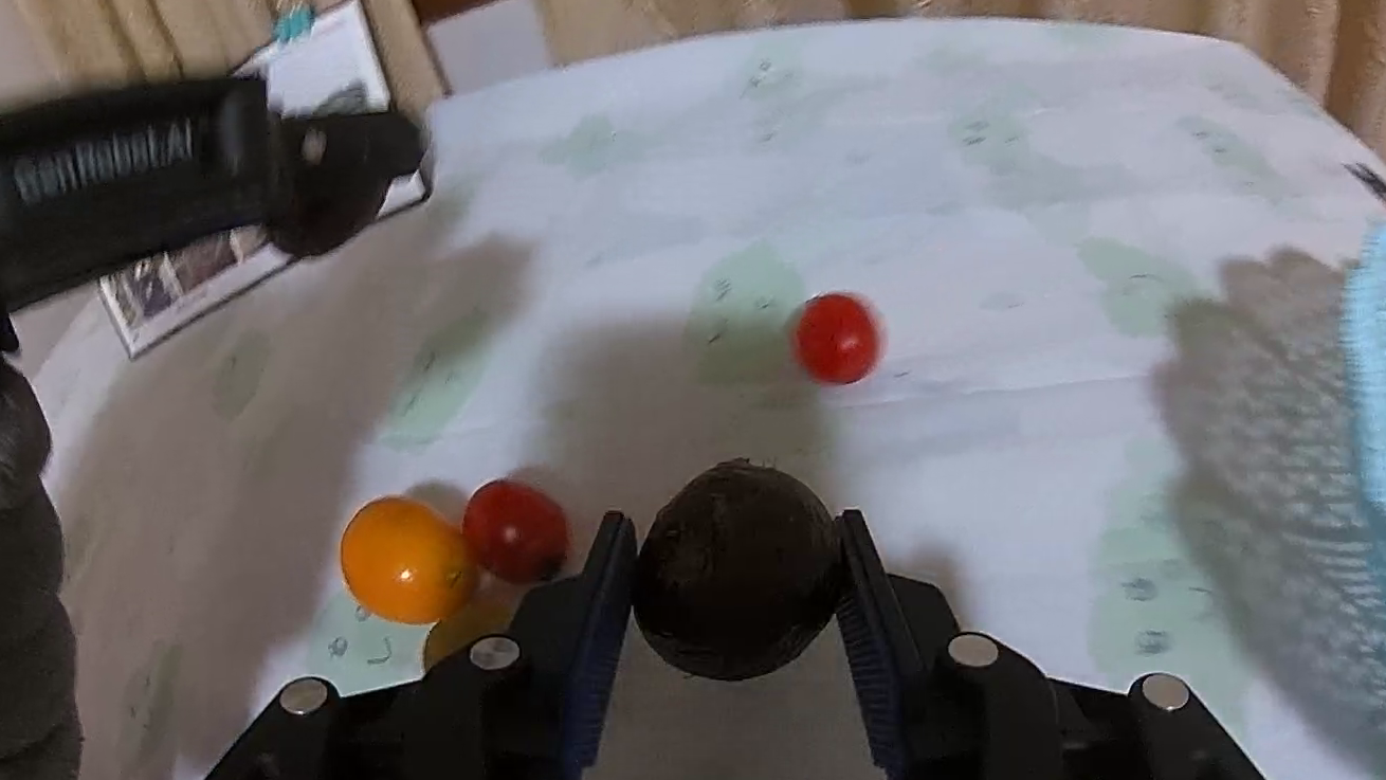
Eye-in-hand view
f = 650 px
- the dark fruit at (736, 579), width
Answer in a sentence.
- The estimated width of the dark fruit at (736, 579) is 0.035 m.
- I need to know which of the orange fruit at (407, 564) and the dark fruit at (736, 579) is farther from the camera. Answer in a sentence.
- Comparing how far the orange fruit at (407, 564) and the dark fruit at (736, 579) are from the camera, the farther is the orange fruit.
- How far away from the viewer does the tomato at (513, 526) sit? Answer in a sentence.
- From the lens, the tomato at (513, 526) is about 0.155 m away.
